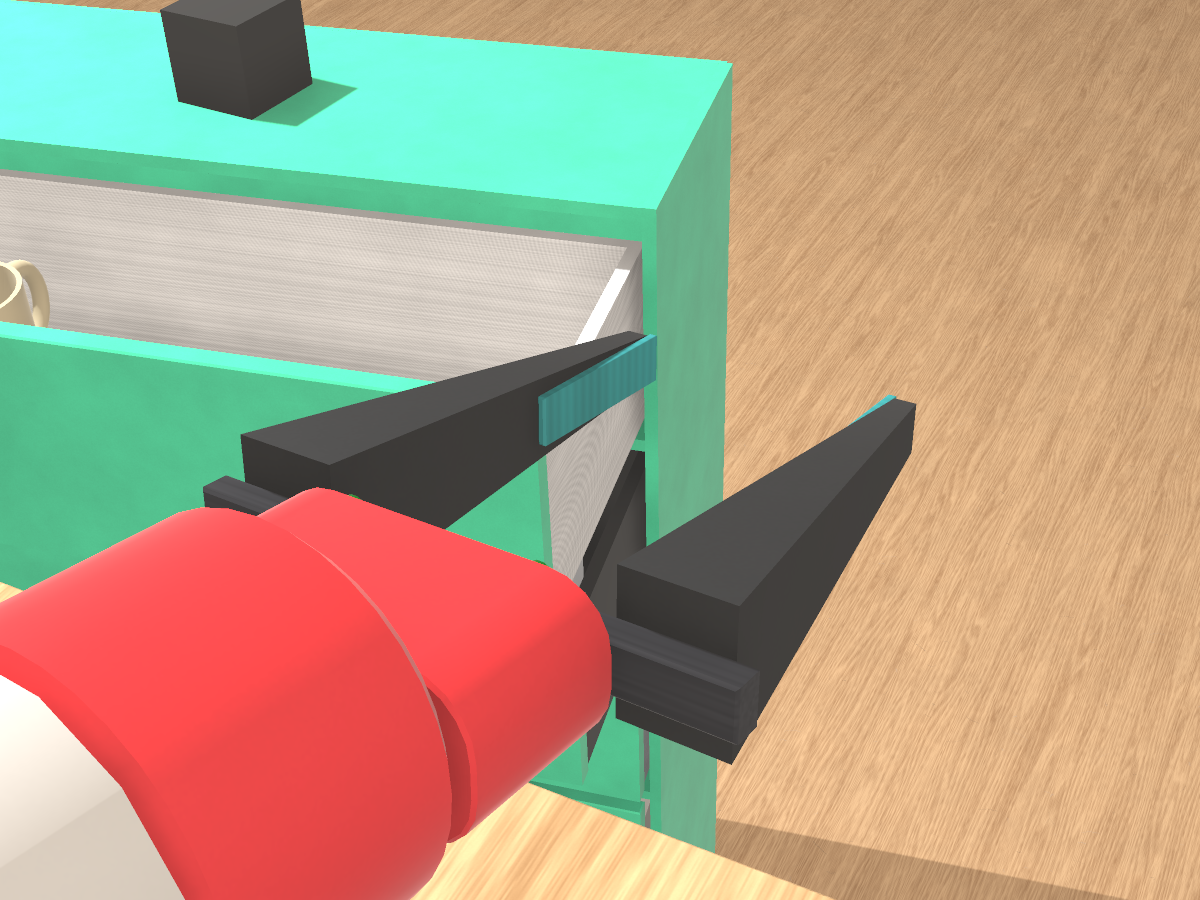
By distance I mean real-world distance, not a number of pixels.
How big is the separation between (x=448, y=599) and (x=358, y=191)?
0.915m

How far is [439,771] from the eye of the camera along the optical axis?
18.9cm

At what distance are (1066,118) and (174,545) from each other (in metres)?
2.591

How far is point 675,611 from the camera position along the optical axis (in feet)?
0.703

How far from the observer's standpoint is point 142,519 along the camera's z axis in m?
0.806

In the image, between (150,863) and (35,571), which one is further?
(35,571)

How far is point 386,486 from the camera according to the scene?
257 millimetres

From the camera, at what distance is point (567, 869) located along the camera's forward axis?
0.603 metres

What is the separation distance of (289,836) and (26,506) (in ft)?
2.311

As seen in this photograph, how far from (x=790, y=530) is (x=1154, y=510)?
166.5 cm

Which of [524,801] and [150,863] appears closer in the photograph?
[150,863]

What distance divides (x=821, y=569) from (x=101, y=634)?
114 millimetres

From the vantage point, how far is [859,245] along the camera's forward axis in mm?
2279

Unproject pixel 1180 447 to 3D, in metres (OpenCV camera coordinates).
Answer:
(0.681, -0.003, 1.877)

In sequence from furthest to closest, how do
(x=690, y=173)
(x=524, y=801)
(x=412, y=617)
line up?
(x=690, y=173)
(x=524, y=801)
(x=412, y=617)

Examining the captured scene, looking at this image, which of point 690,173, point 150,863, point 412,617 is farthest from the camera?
point 690,173

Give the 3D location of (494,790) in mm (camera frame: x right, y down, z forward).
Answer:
(-13, 42, 198)

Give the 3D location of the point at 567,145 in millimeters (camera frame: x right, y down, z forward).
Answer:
(-18, -167, 880)

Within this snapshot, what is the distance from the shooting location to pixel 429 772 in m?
0.188

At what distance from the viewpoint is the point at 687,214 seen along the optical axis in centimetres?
89.5

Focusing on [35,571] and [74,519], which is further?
[35,571]

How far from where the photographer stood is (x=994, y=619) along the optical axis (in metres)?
1.651

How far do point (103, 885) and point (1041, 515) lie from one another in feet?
5.634
